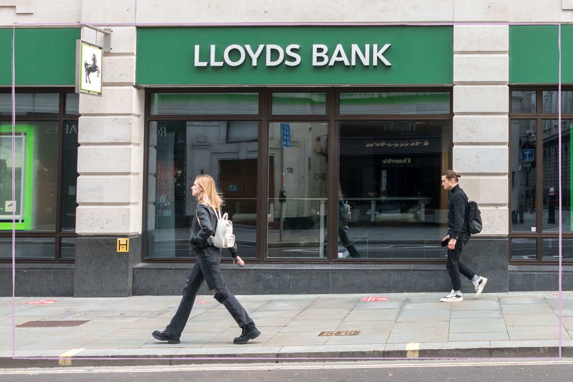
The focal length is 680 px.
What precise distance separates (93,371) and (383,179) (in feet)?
20.8

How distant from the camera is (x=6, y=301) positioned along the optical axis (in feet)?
38.1

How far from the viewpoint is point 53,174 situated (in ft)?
40.8

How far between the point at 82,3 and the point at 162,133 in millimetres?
2624

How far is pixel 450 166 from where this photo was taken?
38.0 feet

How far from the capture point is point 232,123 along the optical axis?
12.1 metres

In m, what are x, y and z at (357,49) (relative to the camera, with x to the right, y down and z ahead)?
(1.20, -2.39, 11.39)

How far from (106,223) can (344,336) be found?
532cm

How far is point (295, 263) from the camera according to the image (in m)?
11.9

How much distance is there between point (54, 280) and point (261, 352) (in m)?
5.94

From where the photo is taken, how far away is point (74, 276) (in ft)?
38.7

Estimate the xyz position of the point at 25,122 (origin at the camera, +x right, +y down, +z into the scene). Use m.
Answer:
(-4.83, -1.26, 12.49)

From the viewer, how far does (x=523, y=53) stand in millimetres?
11188

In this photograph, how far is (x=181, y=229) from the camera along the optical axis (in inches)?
481

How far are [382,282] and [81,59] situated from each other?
243 inches

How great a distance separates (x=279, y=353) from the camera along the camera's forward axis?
287 inches

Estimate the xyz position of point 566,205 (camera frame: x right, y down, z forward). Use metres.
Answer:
(4.79, 0.25, 11.55)

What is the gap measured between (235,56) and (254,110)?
102 centimetres
